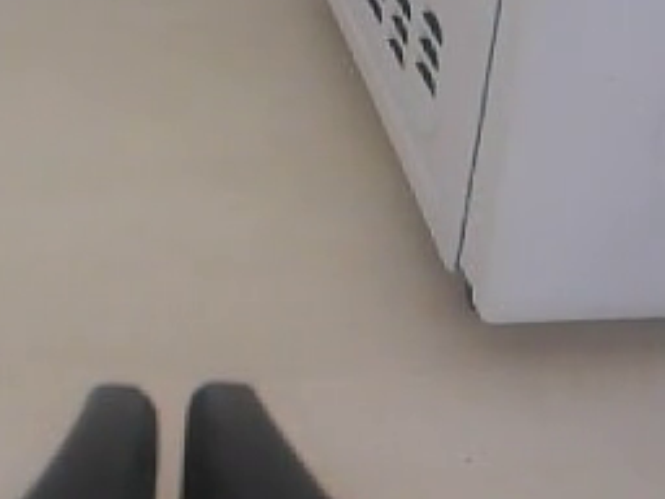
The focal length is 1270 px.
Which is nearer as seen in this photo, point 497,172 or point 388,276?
point 497,172

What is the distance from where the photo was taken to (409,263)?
44.7 cm

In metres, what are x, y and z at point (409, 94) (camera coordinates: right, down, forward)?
(0.027, -0.055, 0.455)

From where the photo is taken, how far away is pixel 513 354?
40.8 centimetres

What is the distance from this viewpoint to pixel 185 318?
0.413 meters

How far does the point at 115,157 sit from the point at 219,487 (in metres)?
0.411

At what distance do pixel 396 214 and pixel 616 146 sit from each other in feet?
0.373

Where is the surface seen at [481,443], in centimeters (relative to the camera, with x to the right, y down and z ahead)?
(4.2, 5.5, 37.5)

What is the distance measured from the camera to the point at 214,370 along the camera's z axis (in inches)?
15.42

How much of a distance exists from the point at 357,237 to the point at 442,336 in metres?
0.059

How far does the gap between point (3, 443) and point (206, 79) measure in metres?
0.235

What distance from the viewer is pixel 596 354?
0.412 m

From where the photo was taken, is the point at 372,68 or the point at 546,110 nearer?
the point at 546,110

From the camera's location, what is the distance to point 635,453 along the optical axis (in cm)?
37.6

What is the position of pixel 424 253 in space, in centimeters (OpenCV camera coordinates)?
(3.2, 0.1, 45.1)

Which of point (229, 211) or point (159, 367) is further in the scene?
point (229, 211)

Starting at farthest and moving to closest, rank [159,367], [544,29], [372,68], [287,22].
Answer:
[287,22] > [372,68] > [159,367] > [544,29]

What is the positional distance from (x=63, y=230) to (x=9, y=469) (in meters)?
0.120

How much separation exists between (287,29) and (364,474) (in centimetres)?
29.0

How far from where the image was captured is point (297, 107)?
536mm

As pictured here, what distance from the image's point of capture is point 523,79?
359 mm

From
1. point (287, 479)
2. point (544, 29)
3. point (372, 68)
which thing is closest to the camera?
point (287, 479)

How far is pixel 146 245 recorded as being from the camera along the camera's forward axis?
1.463 ft
